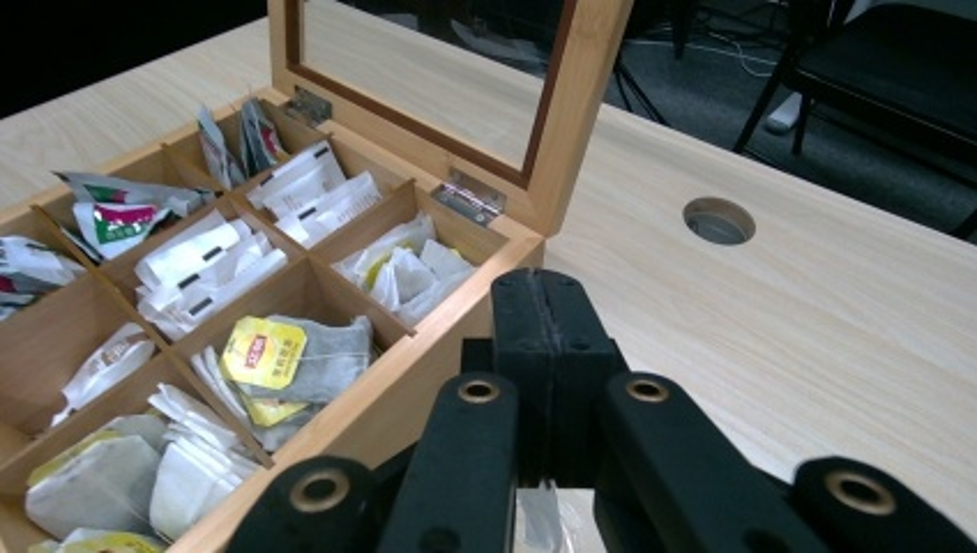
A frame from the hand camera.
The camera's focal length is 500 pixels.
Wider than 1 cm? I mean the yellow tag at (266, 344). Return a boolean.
true
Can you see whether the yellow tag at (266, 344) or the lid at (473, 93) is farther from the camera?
the lid
